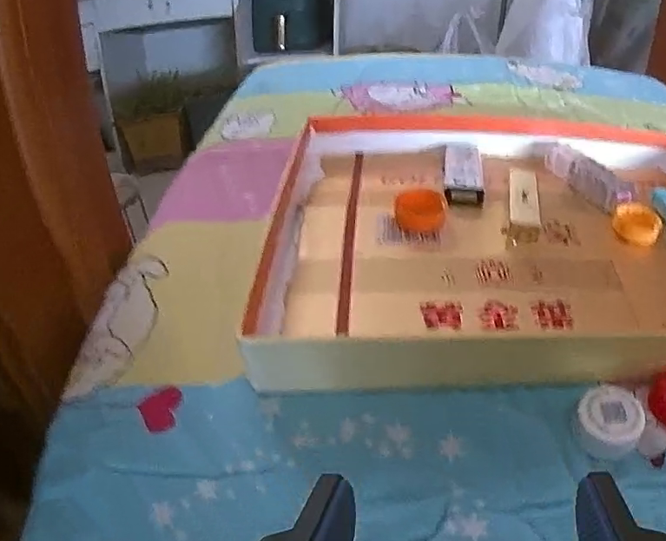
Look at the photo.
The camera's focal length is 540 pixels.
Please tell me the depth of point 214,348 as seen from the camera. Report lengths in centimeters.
24.8 cm
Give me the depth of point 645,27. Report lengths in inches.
51.6 in
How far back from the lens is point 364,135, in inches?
15.2 in
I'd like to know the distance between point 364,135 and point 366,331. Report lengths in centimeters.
18.8 cm
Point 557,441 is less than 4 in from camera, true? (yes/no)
no
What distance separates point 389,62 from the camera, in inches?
24.4 in
